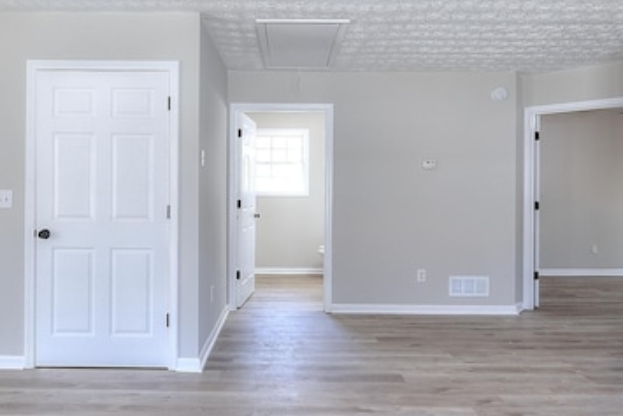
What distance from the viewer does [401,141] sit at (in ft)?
17.7

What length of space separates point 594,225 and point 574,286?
137cm

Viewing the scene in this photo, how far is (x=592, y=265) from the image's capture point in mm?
7860

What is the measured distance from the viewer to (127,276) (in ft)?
11.6

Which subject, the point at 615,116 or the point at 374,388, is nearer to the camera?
the point at 374,388

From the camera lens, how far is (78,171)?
351cm

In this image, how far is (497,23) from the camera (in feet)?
12.6

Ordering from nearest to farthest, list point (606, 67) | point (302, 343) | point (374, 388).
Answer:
1. point (374, 388)
2. point (302, 343)
3. point (606, 67)

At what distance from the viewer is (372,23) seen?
379cm

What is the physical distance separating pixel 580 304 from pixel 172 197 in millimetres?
4473

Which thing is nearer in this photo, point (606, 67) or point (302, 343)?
point (302, 343)

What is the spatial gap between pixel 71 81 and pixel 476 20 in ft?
8.90

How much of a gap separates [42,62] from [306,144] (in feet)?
15.2

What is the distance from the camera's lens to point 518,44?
4.40m

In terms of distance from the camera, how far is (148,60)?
11.4 ft

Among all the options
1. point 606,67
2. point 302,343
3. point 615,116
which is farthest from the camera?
point 615,116

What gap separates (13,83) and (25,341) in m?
1.68

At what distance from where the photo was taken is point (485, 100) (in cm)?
539

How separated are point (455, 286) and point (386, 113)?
180 centimetres

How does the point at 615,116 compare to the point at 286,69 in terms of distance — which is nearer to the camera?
the point at 286,69

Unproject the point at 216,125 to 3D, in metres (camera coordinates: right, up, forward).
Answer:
(-0.79, 0.68, 4.48)

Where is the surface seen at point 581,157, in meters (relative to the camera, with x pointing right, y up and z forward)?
(3.76, 0.72, 7.92)

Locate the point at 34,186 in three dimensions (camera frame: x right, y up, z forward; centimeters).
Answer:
(-180, 14, 348)
